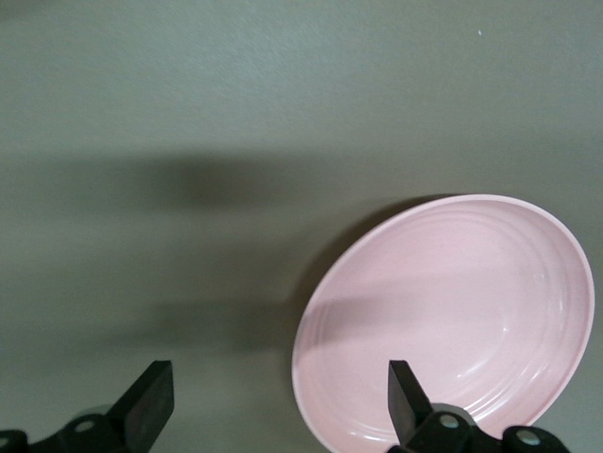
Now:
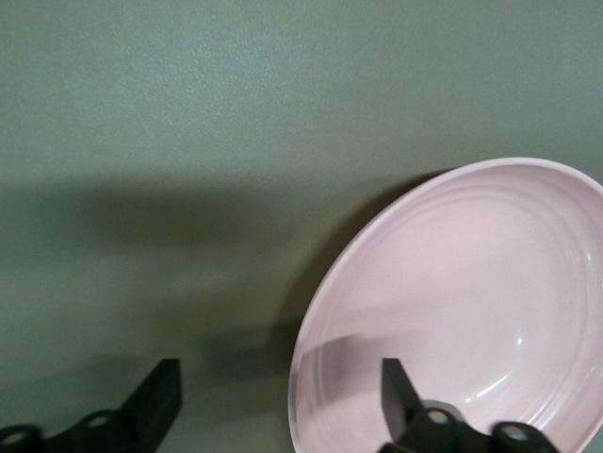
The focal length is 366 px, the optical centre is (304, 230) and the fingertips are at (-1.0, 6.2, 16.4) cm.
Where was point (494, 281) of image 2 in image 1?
[473, 287]
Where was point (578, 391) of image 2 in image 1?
[531, 383]
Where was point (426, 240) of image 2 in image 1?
[417, 247]
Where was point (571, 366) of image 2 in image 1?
[529, 362]
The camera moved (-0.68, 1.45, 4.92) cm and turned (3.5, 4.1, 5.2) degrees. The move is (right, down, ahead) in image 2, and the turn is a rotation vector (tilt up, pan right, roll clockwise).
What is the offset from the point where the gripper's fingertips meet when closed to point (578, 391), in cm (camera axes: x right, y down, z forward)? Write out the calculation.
Same point in image 1: (531, 383)
Lens distortion: small
Without the rotation = (531, 383) rotated by (-3.5, -4.1, -5.2) degrees = (515, 383)
Shift in x = 515 - 578 = -63 px
Pixels from centre = 515 - 304 = 211 px
Depth = (focal length * move right - pixels from centre * move ahead) / shift = (366 * (-0.68) - 211 * 4.92) / (-63) = (-248.88 - 1038.12) / (-63) = -1287 / (-63) = 20.4 cm
Right of the camera ~ 15.4 cm
Down from the camera ~ 9.1 cm
Offset = (right, down, depth) - fingertips = (15.4, 9.1, 20.4) - (-1.0, 6.2, 16.4) = (16.4, 2.9, 4.0) cm
Is that point where the fingertips would close? no
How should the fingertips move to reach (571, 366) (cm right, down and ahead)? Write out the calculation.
Same point in image 1: (529, 362)
Lens distortion: small
Without the rotation = (529, 362) rotated by (-3.5, -4.1, -5.2) degrees = (510, 362)
Shift in x = 510 - 571 = -61 px
Pixels from centre = 510 - 304 = 206 px
Depth = (focal length * move right - pixels from centre * move ahead) / shift = (366 * (-0.68) - 206 * 4.92) / (-61) = (-248.88 - 1013.52) / (-61) = -1262.4 / (-61) = 20.7 cm
Right of the camera ~ 15.3 cm
Down from the camera ~ 7.8 cm
Offset = (right, down, depth) - fingertips = (15.3, 7.8, 20.7) - (-1.0, 6.2, 16.4) = (16.3, 1.6, 4.3) cm
Is that point where the fingertips would close? no
